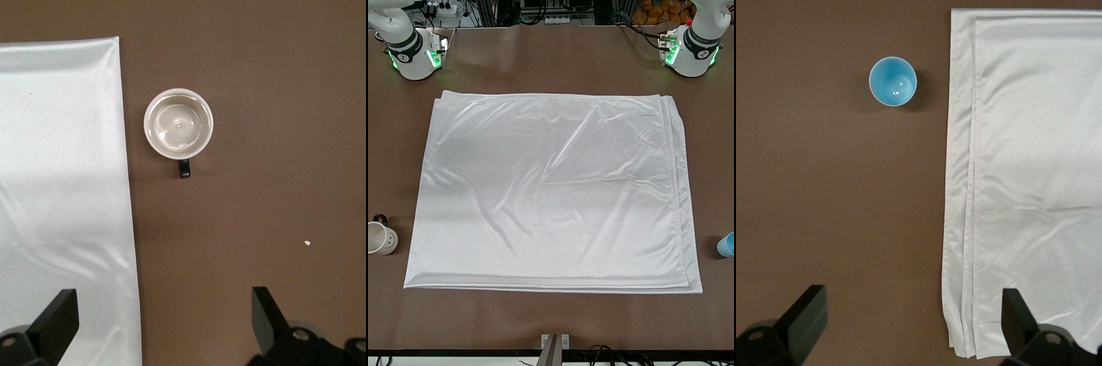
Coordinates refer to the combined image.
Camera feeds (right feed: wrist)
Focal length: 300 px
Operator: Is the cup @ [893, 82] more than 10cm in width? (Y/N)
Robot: N.
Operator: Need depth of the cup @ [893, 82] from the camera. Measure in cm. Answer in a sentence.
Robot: It's 54.3cm away.
